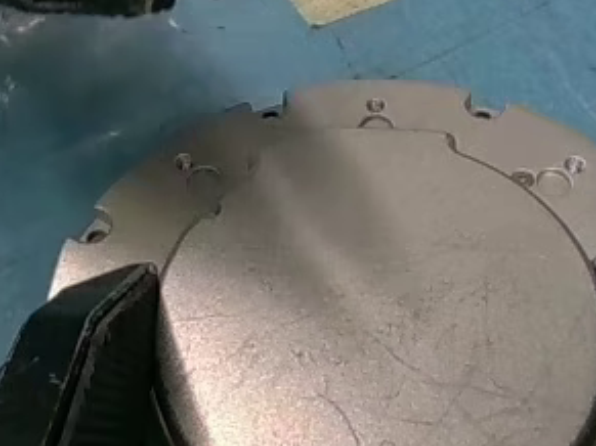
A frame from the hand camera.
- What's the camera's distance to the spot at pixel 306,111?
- Approx. 12.3 cm
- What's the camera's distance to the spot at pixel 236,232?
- Approx. 10.4 cm
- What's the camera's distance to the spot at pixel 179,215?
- Approx. 10.9 cm
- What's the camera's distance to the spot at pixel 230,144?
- Approx. 11.8 cm
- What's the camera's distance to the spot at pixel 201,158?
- Approx. 11.6 cm
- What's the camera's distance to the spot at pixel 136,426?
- Approx. 8.8 cm
